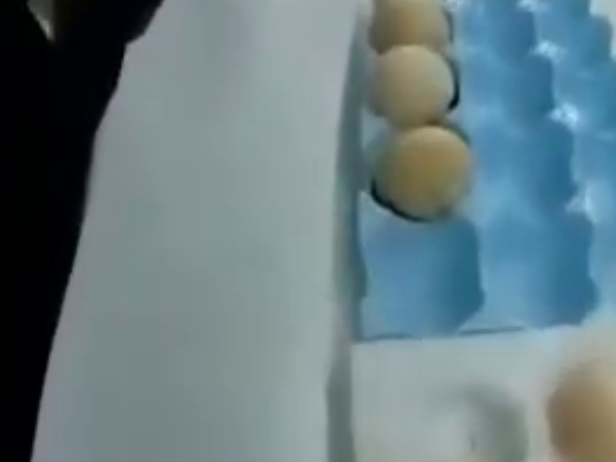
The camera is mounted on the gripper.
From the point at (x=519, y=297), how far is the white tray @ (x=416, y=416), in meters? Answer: Roughly 0.059 m.
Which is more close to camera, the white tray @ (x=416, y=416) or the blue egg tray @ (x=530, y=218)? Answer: the white tray
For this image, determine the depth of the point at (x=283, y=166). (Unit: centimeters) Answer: Roughly 26.4 cm from the viewpoint.
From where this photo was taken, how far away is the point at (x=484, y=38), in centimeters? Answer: Looks like 25.1 cm.
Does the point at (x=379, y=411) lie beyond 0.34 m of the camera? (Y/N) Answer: N.
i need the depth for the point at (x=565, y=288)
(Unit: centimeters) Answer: About 17.1 cm.
